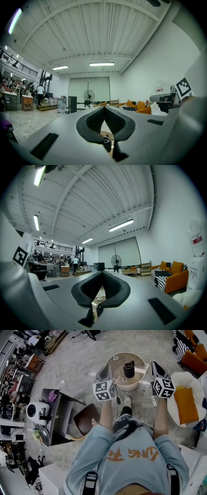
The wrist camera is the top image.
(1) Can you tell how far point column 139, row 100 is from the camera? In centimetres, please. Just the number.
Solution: 183.1
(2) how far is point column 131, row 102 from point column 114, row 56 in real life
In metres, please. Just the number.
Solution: 2.385
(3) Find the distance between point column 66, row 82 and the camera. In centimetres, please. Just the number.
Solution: 348.1
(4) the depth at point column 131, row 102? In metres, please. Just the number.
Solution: 2.193
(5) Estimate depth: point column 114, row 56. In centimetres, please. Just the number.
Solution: 195.2
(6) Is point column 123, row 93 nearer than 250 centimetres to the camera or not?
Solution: No
